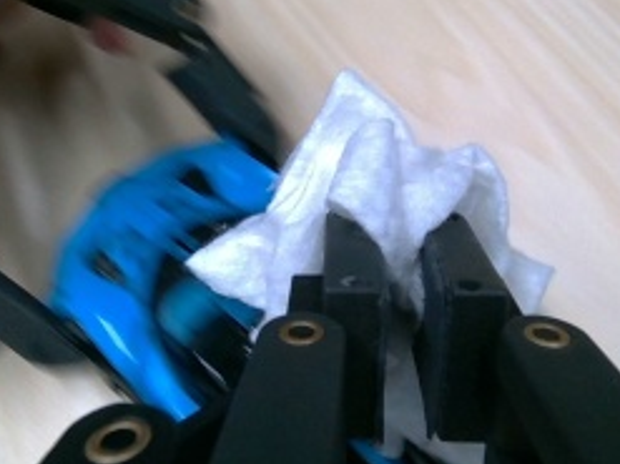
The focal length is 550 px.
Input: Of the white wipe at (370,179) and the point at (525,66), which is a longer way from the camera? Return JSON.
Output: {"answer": "point at (525,66)"}
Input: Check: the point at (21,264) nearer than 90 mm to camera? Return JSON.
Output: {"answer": false}
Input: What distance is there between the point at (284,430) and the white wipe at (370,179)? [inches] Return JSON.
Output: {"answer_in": 1.7}
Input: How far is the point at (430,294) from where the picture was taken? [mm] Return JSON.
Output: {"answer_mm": 77}
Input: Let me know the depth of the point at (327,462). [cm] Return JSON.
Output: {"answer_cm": 4.9}
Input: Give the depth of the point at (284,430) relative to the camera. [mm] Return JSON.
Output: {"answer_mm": 53}
